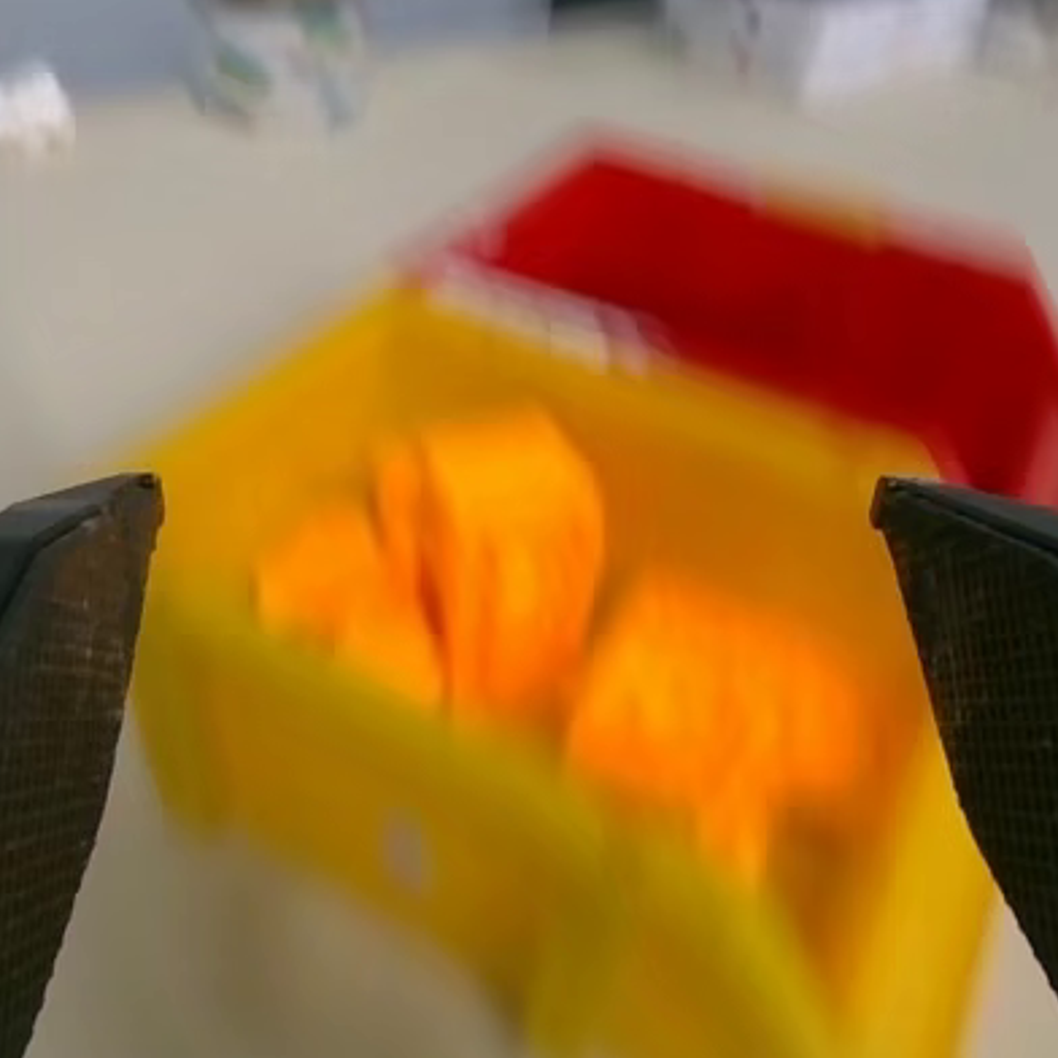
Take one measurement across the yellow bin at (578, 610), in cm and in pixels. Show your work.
Actual size ≈ 12.6 cm
Edges: (474, 970), (649, 366)
Size in pixels = √((649 - 474)² + (970 - 366)²) = 629 px
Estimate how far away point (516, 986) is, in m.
0.188
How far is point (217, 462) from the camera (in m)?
0.223
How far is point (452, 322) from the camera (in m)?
0.251
